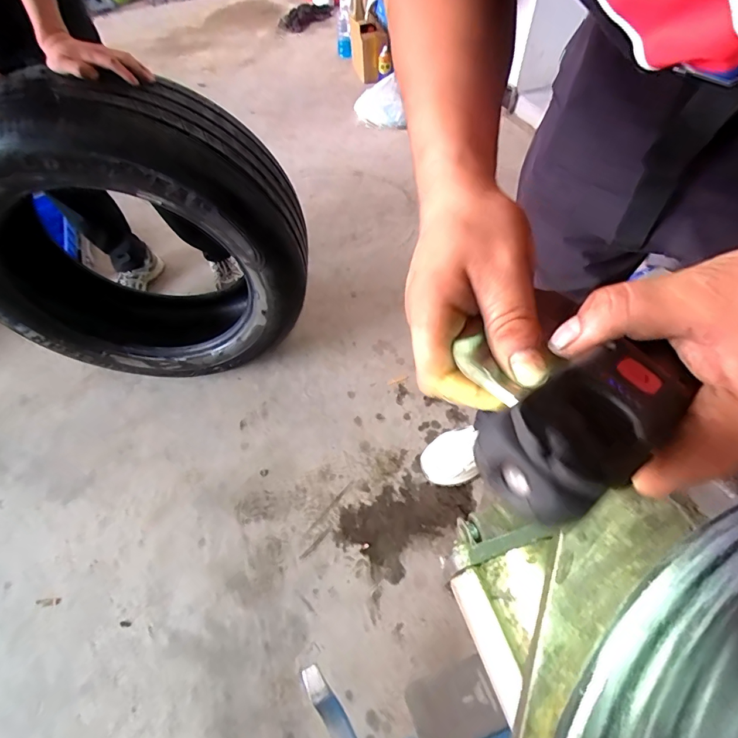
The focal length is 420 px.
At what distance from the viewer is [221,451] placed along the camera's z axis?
3.298 ft

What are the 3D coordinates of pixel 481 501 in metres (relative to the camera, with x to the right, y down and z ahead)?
(0.238, 0.280, 0.943)

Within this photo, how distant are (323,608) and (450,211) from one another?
0.845 m

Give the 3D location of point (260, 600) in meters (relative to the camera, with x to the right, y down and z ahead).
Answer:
(-0.212, 0.447, 0.831)

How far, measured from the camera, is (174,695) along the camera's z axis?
0.767m

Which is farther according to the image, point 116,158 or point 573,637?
point 116,158

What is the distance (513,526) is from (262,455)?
2.563ft

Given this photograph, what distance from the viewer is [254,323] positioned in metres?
0.963

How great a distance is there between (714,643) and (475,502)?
82.1cm

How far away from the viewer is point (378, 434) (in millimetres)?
1045

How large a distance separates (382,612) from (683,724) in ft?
2.561

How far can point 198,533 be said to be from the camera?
93.0 cm

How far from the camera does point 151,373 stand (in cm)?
107.8

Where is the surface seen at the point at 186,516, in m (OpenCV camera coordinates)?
(-0.418, 0.334, 0.951)

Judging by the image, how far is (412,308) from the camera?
0.722 feet

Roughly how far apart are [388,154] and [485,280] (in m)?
1.852

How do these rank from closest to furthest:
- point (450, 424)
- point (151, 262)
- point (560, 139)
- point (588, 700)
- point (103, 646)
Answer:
1. point (588, 700)
2. point (560, 139)
3. point (103, 646)
4. point (450, 424)
5. point (151, 262)

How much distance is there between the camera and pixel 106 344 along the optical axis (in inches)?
38.49

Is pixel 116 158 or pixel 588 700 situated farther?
pixel 116 158

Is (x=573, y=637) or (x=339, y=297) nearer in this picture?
(x=573, y=637)

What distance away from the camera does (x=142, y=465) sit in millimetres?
1006

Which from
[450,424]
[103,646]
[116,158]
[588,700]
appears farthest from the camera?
[450,424]

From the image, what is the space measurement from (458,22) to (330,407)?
0.882 metres
